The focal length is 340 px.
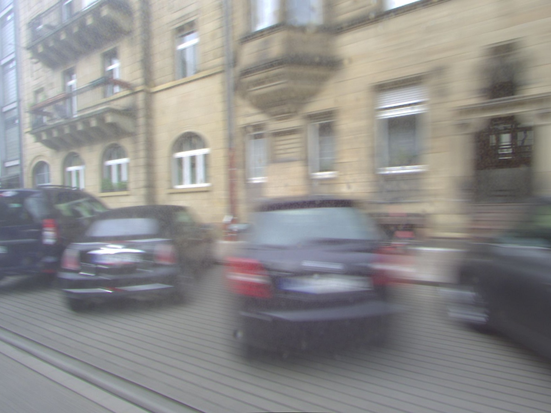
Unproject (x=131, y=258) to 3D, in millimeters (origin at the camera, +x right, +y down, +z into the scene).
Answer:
(-1923, 671, 4586)

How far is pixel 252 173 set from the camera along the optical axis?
1100 cm

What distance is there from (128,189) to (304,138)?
7.91 meters

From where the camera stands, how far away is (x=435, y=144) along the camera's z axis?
753 cm

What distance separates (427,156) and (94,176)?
44.0ft

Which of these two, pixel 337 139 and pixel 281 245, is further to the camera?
pixel 337 139

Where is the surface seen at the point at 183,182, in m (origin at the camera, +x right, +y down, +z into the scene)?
(-3.44, -0.86, 12.81)

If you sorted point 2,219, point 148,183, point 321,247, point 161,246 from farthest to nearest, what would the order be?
point 148,183 → point 2,219 → point 161,246 → point 321,247

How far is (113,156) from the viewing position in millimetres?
15164

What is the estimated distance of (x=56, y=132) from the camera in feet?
48.5

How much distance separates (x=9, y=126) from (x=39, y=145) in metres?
5.12

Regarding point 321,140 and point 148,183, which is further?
point 148,183

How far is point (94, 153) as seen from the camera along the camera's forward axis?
585 inches

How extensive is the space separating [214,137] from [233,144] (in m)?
0.96

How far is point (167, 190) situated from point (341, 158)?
279 inches

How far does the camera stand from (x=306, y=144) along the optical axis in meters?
9.51

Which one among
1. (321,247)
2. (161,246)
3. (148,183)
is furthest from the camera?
(148,183)

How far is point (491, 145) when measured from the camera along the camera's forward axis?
9300 millimetres

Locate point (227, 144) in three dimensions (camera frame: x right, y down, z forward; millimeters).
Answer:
(-1559, -1929, 11089)

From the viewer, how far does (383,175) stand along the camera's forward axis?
829cm

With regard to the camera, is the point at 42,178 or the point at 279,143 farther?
the point at 42,178

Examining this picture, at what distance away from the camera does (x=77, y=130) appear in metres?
14.4

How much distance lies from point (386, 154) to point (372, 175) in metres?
0.95
